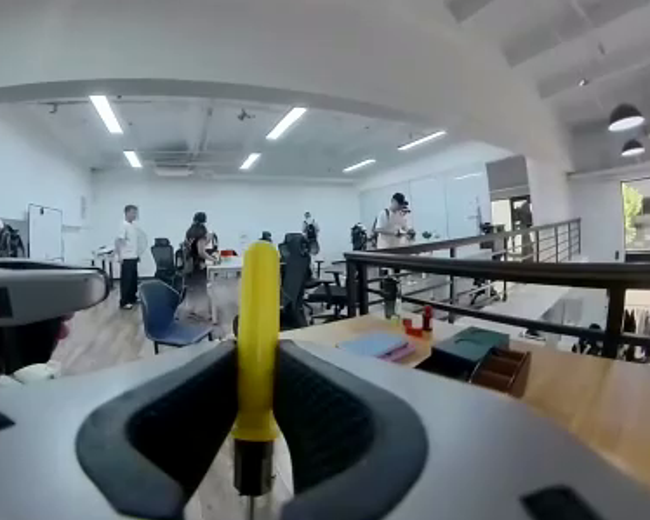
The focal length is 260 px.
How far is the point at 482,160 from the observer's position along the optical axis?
4934 mm

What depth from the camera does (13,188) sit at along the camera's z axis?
181.6cm

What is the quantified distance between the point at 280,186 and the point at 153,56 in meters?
4.436

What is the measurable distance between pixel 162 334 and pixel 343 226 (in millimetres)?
4826

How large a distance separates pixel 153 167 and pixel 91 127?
1499 mm

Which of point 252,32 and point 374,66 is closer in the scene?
point 252,32

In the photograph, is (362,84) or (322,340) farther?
(362,84)

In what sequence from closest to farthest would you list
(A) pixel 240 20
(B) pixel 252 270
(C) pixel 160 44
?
(B) pixel 252 270 → (C) pixel 160 44 → (A) pixel 240 20

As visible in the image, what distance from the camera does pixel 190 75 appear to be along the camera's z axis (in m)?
1.194

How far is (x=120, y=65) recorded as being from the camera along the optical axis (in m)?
0.965

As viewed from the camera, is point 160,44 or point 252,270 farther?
point 160,44

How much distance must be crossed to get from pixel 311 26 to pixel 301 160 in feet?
12.889

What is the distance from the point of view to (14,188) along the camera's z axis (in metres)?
1.850

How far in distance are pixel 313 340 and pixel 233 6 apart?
7.182 ft

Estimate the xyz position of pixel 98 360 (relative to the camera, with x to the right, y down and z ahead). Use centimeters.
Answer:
(-211.7, 111.4, 193.4)

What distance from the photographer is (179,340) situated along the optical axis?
5.824 ft

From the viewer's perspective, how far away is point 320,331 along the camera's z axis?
1.193 m

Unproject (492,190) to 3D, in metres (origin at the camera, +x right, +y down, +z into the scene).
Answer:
(3.415, -1.242, 4.951)

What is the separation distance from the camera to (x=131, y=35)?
952 millimetres

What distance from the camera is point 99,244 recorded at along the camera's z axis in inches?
160.27

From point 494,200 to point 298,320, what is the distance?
482.9cm

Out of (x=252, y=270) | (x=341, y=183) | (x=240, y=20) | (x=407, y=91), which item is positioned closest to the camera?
(x=252, y=270)

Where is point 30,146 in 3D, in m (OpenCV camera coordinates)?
(-4.261, -1.508, 2.051)
